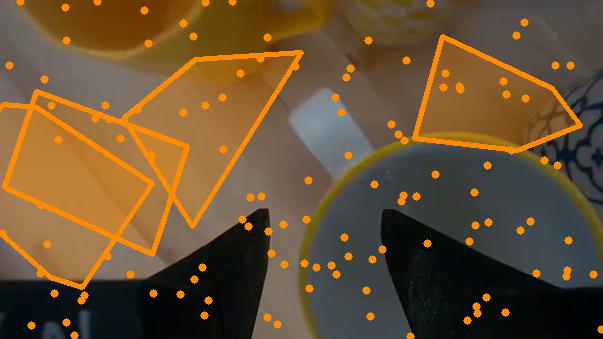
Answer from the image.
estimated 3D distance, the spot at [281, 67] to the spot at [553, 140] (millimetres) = 148
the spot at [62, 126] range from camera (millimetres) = 218
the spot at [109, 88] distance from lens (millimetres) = 210
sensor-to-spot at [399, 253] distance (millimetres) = 91
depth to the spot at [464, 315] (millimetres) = 63
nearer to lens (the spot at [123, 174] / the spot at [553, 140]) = spot at [553, 140]
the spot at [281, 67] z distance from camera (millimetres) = 193
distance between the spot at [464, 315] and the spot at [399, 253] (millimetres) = 29
